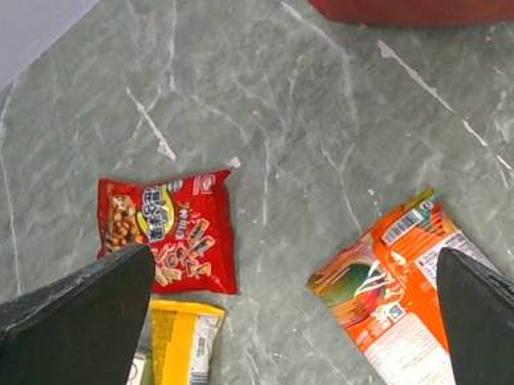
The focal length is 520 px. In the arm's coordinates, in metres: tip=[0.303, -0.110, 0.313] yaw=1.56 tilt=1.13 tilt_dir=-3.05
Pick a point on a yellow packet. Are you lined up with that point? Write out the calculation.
Yellow packet: at (183, 327)
Spot straight below the gripper: (401, 303)
Gap right in the image: about -0.191 m
Gap up in the image: about -0.018 m
Image right, in the arm's axes = (cos(yaw), sin(yaw)) = (cos(1.56), sin(1.56)) = (0.011, 1.000)
Image up, in the arm's axes = (-sin(yaw), cos(yaw)) = (-1.000, 0.011)
Move = gap right * image right + gap up * image up = -0.191 * (0.011, 1.000) + (-0.018) * (-1.000, 0.011) = (0.016, -0.191) m
Goal = tip + move = (0.303, -0.110) + (0.016, -0.191) = (0.319, -0.301) m
Distance to move = sqrt(0.016^2 + (-0.191)^2) = 0.192 m
Lined up (within 0.02 m)? 0.192 >= 0.02, so no
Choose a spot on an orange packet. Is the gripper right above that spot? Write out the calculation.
Orange packet: at (377, 284)
Spot straight below the gripper: (401, 303)
Gap right in the image: about -0.018 m
Gap up in the image: about 0.015 m
Image right, in the arm's axes = (cos(yaw), sin(yaw)) = (cos(1.56), sin(1.56)) = (0.011, 1.000)
Image up, in the arm's axes = (-sin(yaw), cos(yaw)) = (-1.000, 0.011)
Move = gap right * image right + gap up * image up = -0.018 * (0.011, 1.000) + 0.015 * (-1.000, 0.011) = (-0.015, -0.018) m
Goal = tip + move = (0.303, -0.110) + (-0.015, -0.018) = (0.288, -0.128) m
Distance to move = sqrt((-0.015)^2 + (-0.018)^2) = 0.023 m
Lined up (within 0.02 m)? 0.023 >= 0.02, so no
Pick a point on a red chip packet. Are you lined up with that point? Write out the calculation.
Red chip packet: at (177, 217)
Spot straight below the gripper: (401, 303)
Gap right in the image: about -0.198 m
Gap up in the image: about 0.079 m
Image right, in the arm's axes = (cos(yaw), sin(yaw)) = (cos(1.56), sin(1.56)) = (0.011, 1.000)
Image up, in the arm's axes = (-sin(yaw), cos(yaw)) = (-1.000, 0.011)
Move = gap right * image right + gap up * image up = -0.198 * (0.011, 1.000) + 0.079 * (-1.000, 0.011) = (-0.081, -0.197) m
Goal = tip + move = (0.303, -0.110) + (-0.081, -0.197) = (0.222, -0.307) m
Distance to move = sqrt((-0.081)^2 + (-0.197)^2) = 0.213 m
Lined up (within 0.02 m)? 0.213 >= 0.02, so no
